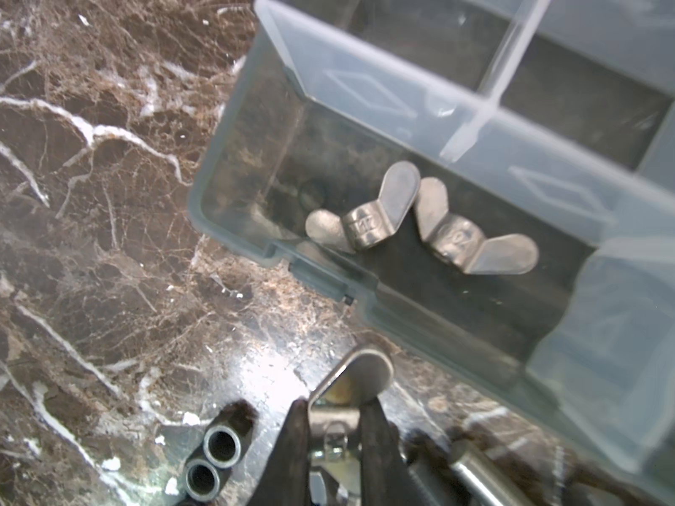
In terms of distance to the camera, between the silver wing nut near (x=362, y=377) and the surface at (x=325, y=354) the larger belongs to the surface at (x=325, y=354).
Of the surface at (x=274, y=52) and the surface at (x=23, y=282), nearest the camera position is the surface at (x=274, y=52).
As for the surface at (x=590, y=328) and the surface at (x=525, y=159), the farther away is the surface at (x=590, y=328).
